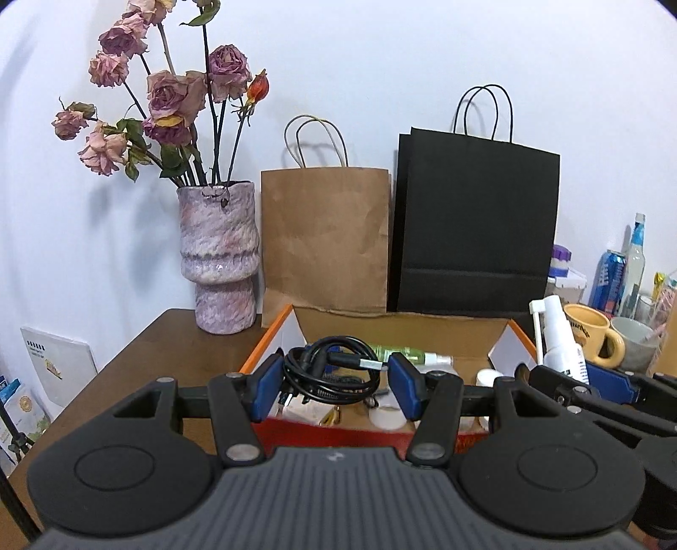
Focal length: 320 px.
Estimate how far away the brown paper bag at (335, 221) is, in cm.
51.8
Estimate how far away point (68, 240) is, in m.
0.570
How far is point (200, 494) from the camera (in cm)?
4.3
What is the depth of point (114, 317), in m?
0.632
